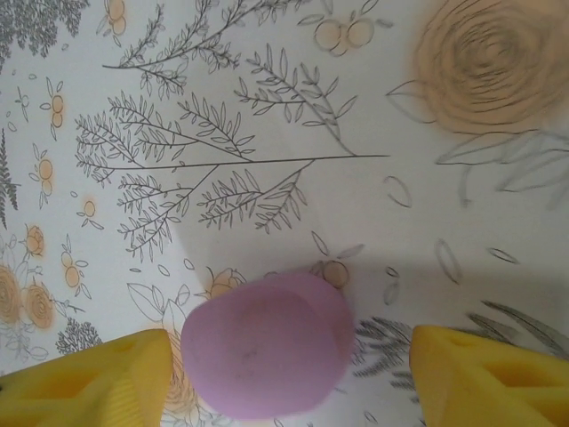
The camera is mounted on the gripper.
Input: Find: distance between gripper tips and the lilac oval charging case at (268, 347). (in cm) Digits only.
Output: 0.9
